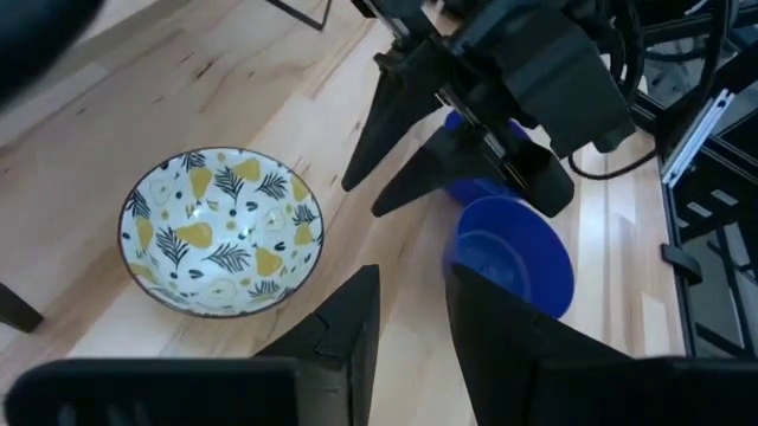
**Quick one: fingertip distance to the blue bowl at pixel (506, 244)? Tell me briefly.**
About 303 mm.

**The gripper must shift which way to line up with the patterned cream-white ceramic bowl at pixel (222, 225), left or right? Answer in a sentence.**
I'd say left.

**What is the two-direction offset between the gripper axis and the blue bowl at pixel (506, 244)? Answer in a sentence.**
Move the gripper 115 mm right and 104 mm down.

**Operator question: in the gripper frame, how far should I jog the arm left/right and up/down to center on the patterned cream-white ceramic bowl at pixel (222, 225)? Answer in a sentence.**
Shift 132 mm left and 50 mm down.

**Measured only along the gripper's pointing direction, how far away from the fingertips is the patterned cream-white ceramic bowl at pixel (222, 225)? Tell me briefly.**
Around 174 mm forward.

